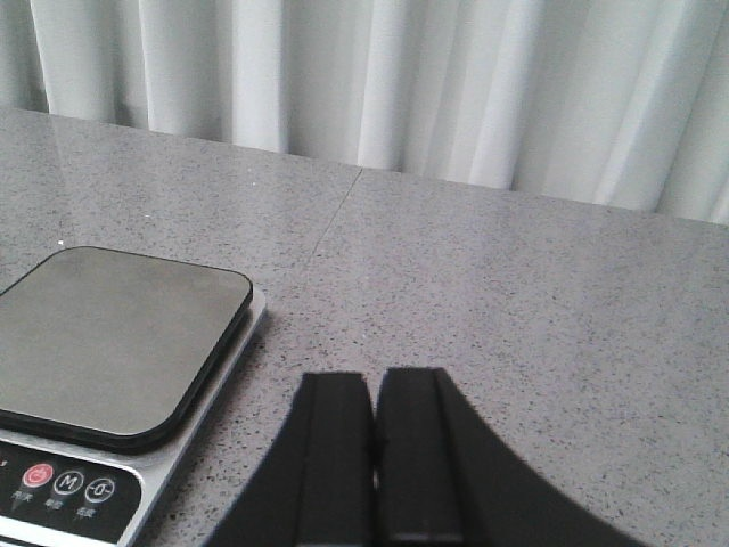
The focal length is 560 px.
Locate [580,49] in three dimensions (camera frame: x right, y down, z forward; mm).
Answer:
(224, -215, 578)

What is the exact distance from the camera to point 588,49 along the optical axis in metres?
0.575

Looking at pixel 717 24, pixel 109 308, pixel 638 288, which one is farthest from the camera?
pixel 717 24

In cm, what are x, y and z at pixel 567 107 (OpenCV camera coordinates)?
(22.4, -16.5, 61.0)

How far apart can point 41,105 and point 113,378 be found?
0.579m

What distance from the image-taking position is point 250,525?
6.7 cm

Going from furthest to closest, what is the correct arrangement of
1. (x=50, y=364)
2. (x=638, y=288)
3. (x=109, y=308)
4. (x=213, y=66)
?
1. (x=213, y=66)
2. (x=638, y=288)
3. (x=109, y=308)
4. (x=50, y=364)

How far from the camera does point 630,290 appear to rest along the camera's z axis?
46.7 centimetres

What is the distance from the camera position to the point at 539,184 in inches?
25.70

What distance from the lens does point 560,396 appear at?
1.152ft

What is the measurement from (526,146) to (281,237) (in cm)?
31.6

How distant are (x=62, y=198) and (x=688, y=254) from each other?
0.578 m

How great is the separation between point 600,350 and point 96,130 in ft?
1.892

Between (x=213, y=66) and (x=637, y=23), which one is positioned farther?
(x=213, y=66)

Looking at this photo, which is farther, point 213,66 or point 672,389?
point 213,66

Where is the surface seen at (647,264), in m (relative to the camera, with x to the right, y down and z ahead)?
(0.257, 0.004, 0.507)

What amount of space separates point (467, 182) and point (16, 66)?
0.601 m

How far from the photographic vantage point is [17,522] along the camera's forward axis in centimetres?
22.7

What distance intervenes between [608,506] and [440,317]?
163 millimetres

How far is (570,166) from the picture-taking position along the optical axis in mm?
636

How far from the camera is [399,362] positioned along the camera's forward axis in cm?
36.3

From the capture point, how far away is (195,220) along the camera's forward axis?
497 millimetres
